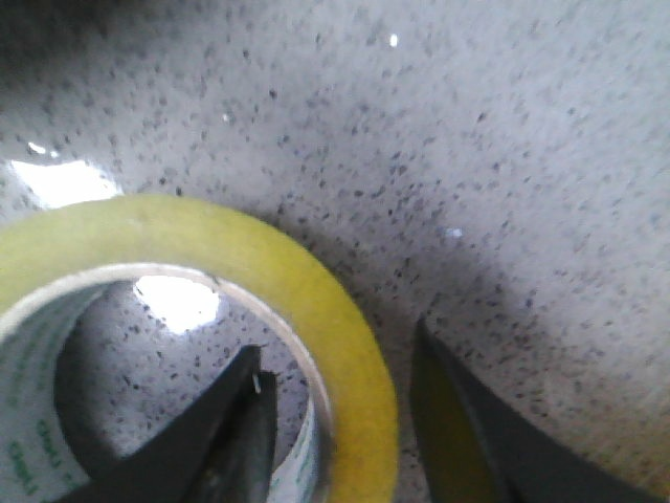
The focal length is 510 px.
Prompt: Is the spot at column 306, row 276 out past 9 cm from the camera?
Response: yes

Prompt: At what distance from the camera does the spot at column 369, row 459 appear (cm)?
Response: 11.5

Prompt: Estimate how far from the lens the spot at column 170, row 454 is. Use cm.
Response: 7.3

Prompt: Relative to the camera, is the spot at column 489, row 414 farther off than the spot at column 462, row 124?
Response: no

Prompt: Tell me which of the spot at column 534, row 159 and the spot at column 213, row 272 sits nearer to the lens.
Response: spot at column 213, row 272

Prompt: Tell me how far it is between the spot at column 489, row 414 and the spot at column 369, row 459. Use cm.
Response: 4.3

